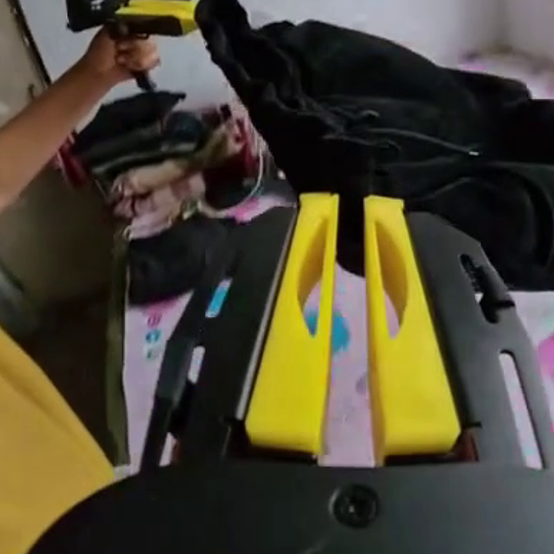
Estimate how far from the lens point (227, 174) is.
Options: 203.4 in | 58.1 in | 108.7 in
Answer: 58.1 in
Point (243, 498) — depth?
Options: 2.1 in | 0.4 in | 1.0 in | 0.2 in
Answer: 2.1 in
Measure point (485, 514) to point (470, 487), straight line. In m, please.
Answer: 0.005 m
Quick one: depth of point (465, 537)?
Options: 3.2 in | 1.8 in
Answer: 1.8 in
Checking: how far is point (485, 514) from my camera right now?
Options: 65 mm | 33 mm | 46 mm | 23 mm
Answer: 46 mm
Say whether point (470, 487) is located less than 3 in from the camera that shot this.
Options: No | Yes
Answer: Yes
